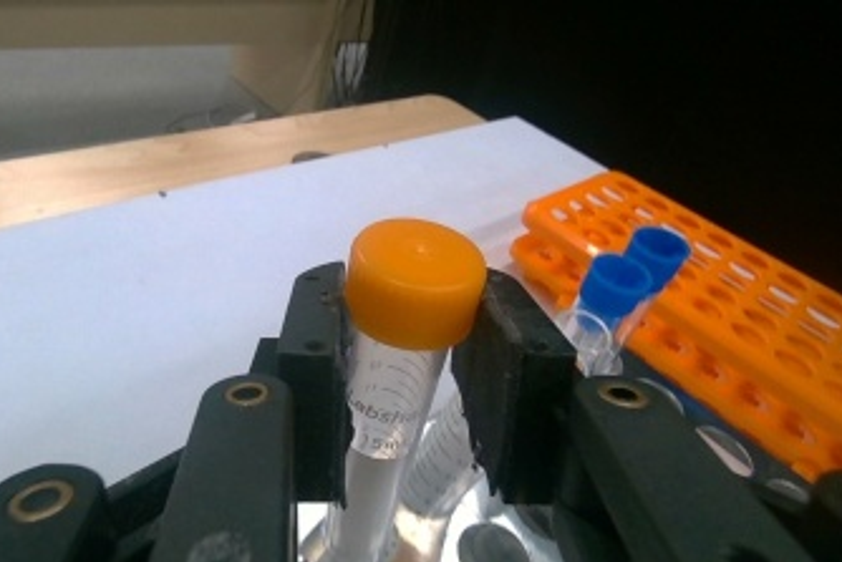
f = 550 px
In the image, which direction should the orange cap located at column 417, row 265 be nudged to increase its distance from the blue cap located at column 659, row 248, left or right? left
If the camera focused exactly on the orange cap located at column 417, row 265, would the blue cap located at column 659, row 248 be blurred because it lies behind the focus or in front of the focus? behind the focus
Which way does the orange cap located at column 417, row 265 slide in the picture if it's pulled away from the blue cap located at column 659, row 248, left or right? left
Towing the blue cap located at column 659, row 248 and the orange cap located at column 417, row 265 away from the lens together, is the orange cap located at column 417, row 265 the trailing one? yes
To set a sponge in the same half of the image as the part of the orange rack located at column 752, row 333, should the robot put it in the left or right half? right
